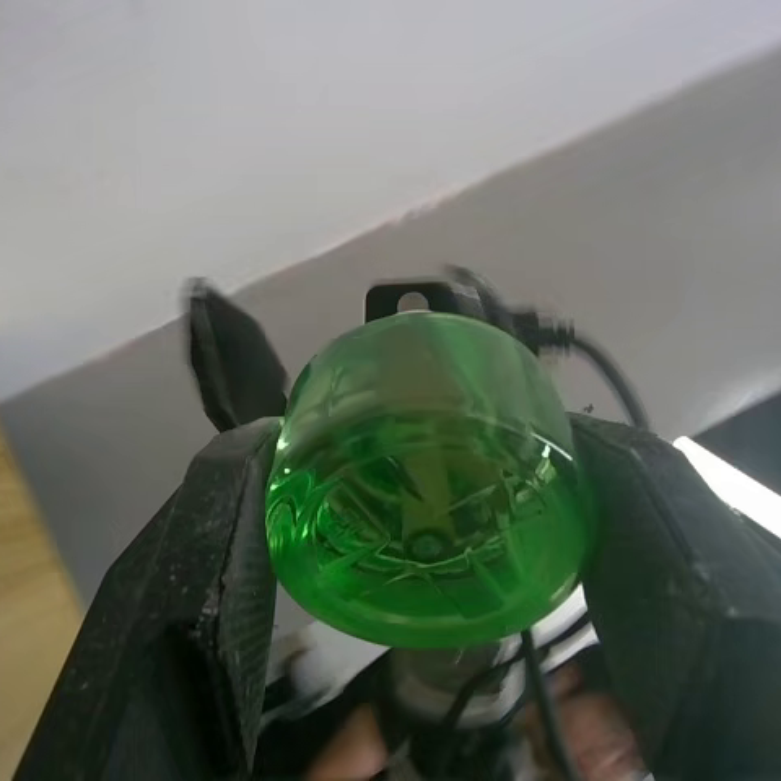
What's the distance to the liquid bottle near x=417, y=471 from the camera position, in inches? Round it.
Roughly 3 inches.

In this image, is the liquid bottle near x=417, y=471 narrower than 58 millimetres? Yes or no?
yes

